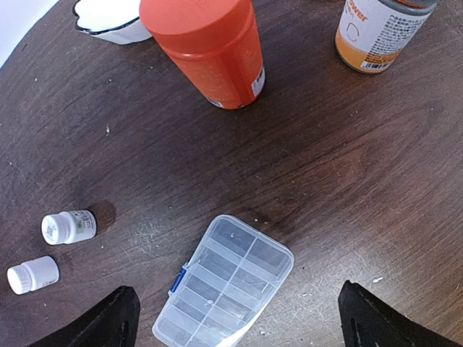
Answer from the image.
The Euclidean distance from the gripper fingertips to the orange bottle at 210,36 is eleven centimetres.
